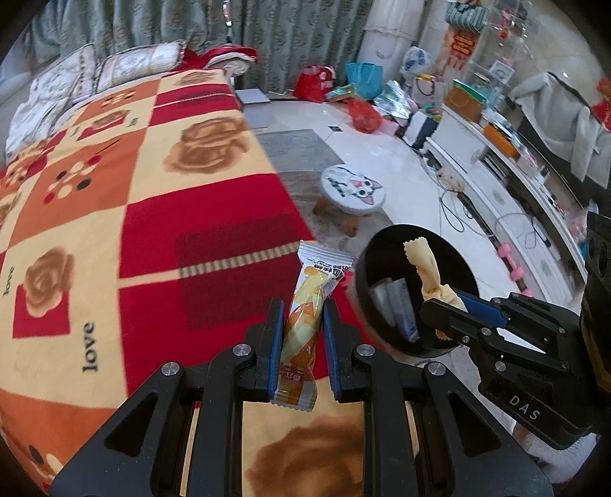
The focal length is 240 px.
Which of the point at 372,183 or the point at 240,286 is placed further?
the point at 372,183

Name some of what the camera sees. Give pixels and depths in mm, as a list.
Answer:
- black bin [385, 267]: 408 mm

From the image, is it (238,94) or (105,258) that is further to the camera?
(238,94)

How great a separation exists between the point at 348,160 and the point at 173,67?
1.229m

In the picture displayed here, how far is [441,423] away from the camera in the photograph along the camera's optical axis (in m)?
0.043

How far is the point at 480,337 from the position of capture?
0.308 ft

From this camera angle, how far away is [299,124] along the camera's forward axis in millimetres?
1459

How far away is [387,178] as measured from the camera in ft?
4.094

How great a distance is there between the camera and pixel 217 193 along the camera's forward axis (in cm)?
29.3

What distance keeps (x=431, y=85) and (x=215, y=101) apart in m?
1.725

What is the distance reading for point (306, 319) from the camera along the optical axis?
106mm

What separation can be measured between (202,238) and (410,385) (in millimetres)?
245

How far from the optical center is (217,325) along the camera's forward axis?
0.199 meters

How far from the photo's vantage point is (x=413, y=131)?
1.506m

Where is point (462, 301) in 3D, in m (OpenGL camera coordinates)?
(0.108, -0.035, -0.130)

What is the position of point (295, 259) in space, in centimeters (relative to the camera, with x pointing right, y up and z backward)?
(-0.7, -1.0, -25.3)

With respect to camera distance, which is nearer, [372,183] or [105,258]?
[105,258]

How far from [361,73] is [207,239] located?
2.090 metres
